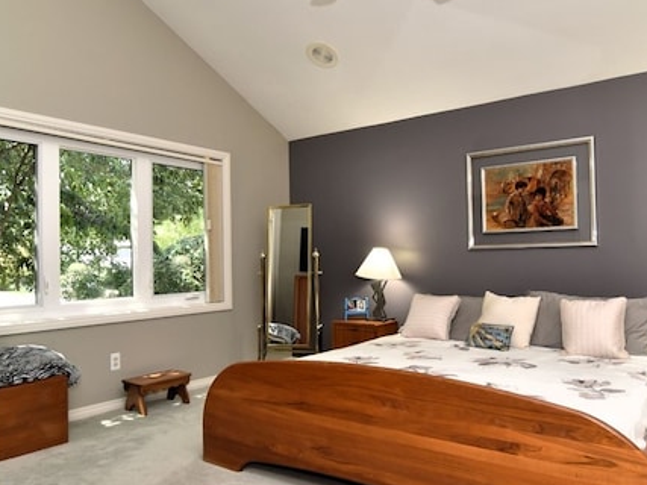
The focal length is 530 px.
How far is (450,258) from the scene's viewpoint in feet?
14.4

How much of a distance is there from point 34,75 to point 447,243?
323 centimetres

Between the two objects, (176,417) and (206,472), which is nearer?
(206,472)

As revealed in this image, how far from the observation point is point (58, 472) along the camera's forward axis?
113 inches

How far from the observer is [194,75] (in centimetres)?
467

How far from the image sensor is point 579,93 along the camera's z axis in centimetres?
372

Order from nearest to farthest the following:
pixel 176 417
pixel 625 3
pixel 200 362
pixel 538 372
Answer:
pixel 538 372
pixel 625 3
pixel 176 417
pixel 200 362

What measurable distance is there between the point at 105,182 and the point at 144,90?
31.0 inches

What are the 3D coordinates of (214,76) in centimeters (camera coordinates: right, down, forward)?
(-95, -148, 483)

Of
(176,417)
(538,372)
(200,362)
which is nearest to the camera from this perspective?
(538,372)

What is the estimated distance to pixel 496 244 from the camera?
13.5 feet

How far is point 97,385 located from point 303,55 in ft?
9.70

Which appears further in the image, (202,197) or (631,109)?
(202,197)

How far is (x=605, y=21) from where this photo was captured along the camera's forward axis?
3.18m

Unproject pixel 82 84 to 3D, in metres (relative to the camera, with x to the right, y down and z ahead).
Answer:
(-1.69, -1.12, 3.93)

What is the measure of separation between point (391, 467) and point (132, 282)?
115 inches

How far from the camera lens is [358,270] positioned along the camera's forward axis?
478 cm

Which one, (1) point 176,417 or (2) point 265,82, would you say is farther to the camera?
(2) point 265,82

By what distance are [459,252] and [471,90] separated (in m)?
1.31

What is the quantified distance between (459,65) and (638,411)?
2787 millimetres

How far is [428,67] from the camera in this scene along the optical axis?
4004mm

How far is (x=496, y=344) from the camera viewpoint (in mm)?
3204

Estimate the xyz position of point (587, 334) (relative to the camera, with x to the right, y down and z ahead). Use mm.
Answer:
(1564, 543, 2977)
